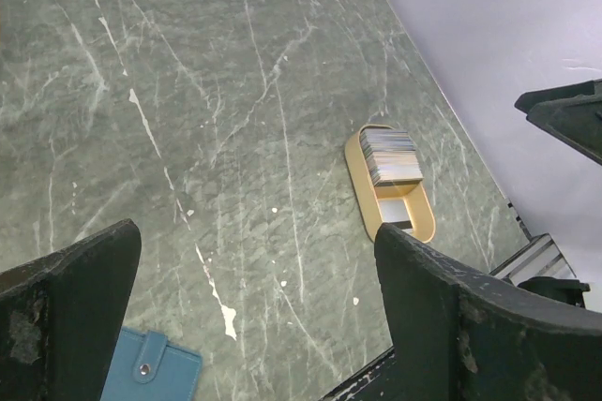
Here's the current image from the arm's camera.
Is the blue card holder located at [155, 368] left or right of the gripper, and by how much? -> left by 0.105 metres
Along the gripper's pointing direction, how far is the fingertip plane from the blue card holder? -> 0.019 metres
